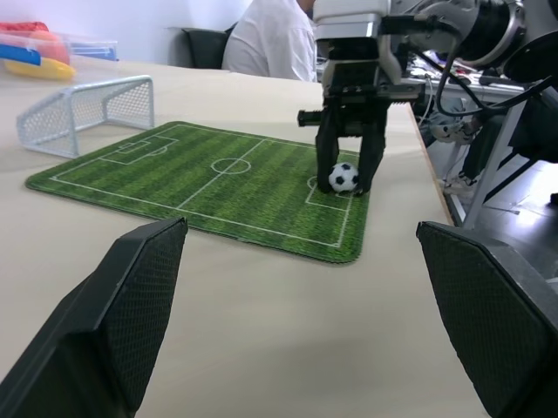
Measured from the camera, the spot at pixel (368, 252) is 7.7 inches away.
Taking depth into account, the spot at pixel (273, 50) and the spot at pixel (357, 122) are 35.7 inches apart.
The actual distance between the spot at pixel (368, 252) and the spot at pixel (259, 152) is close to 6.5 inches.
Judging by eye, the spot at pixel (180, 243) is 3.8 inches from the camera.
The spot at pixel (259, 152) lies at roughly 12.7 inches from the camera.
The scene depth at the spot at pixel (308, 332) is 5.5 inches.
The spot at pixel (273, 50) lies at roughly 41.6 inches from the camera.
The distance from the camera to the spot at pixel (233, 348) is 5.1 inches.
